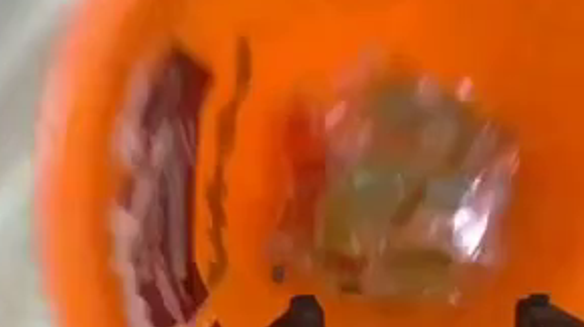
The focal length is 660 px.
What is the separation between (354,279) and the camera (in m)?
0.225

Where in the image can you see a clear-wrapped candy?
(399, 196)

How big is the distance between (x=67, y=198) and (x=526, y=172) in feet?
0.536

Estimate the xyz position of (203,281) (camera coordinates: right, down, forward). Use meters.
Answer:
(-0.022, 0.030, 0.165)

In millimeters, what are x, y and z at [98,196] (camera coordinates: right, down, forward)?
(-34, 6, 121)

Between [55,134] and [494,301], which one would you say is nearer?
[55,134]

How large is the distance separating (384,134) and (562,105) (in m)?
0.060

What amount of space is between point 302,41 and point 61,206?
10.1 cm

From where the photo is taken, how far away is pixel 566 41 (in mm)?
185

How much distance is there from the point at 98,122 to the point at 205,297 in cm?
6.0

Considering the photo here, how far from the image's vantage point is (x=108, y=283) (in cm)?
12.1

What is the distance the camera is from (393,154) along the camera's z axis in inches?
8.94

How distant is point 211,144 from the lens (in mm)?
186

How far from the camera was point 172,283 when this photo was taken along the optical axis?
0.145m

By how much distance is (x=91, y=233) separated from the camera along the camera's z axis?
0.119 m

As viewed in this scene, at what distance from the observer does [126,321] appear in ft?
0.399

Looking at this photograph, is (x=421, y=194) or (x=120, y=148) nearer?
(x=120, y=148)

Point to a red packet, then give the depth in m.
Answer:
(166, 188), 0.149 m

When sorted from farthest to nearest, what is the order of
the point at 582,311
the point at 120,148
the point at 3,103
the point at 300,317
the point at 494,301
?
1. the point at 3,103
2. the point at 494,301
3. the point at 582,311
4. the point at 120,148
5. the point at 300,317
